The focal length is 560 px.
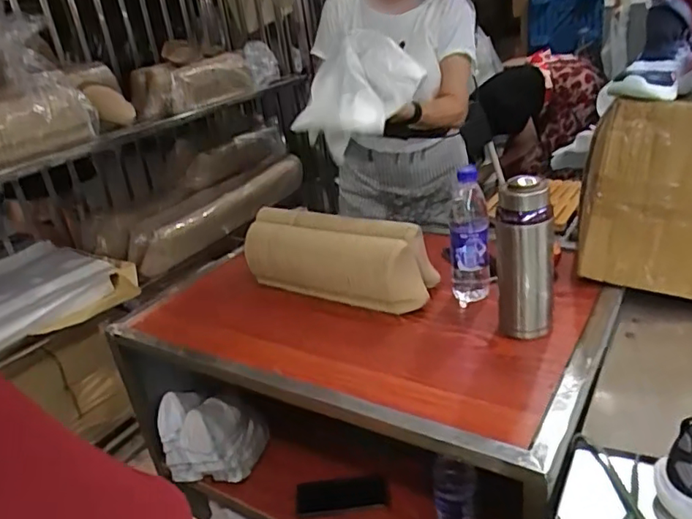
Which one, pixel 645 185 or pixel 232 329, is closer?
pixel 645 185

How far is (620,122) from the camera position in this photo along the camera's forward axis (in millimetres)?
849

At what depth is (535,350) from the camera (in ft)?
2.71

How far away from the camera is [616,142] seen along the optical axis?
858 mm

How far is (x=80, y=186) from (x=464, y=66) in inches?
67.83

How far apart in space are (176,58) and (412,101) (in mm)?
1038

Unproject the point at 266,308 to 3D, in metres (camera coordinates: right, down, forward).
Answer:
(-0.153, 0.095, 1.086)

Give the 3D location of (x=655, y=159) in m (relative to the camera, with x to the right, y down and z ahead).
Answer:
(0.463, -0.149, 0.843)

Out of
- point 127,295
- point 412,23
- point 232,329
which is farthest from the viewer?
point 127,295

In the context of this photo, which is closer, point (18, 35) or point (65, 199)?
point (18, 35)

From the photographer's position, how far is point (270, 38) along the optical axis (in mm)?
2074

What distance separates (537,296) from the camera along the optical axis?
0.83 m

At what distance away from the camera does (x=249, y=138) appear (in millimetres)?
2239

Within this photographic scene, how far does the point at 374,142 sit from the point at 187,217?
669mm

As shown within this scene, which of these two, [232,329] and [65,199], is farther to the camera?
[65,199]

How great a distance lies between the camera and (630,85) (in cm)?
81.4

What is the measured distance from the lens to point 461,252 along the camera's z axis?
93.0 cm

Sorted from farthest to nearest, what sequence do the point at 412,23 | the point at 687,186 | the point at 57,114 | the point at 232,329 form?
the point at 57,114
the point at 412,23
the point at 232,329
the point at 687,186

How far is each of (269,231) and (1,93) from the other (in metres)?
0.88

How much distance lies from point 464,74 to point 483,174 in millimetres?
1274

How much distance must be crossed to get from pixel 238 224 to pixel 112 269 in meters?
0.49

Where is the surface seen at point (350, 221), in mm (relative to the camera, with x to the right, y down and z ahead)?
(9, -70, 1051)

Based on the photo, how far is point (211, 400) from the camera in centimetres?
109.4
